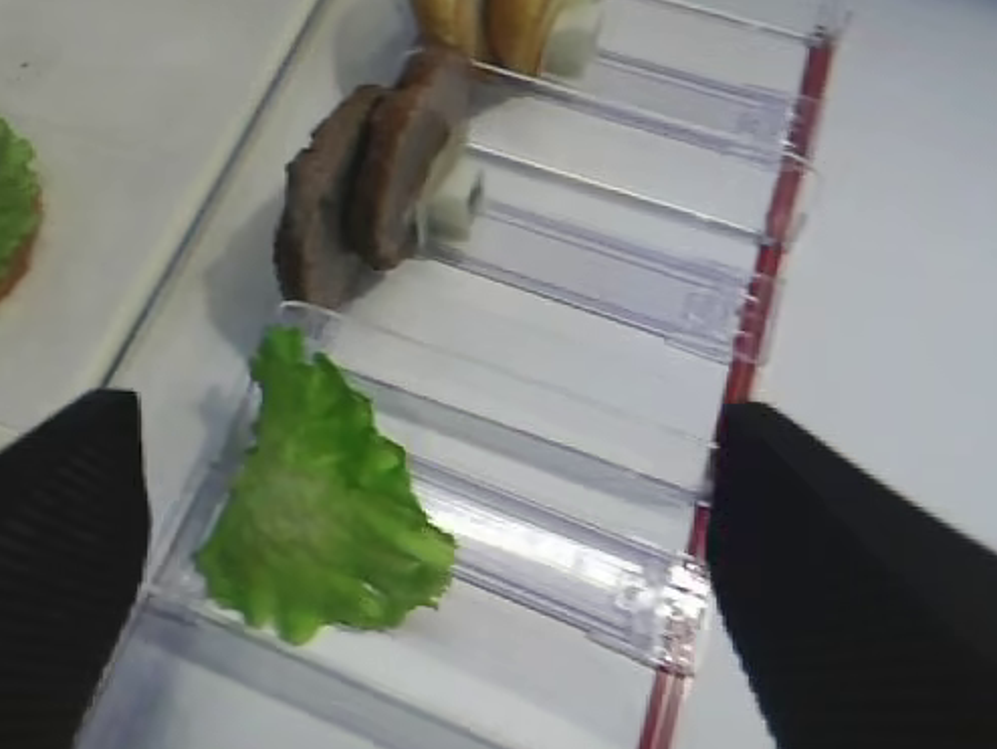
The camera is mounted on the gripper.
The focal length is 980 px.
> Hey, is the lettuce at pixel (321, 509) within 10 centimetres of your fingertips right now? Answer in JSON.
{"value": false}
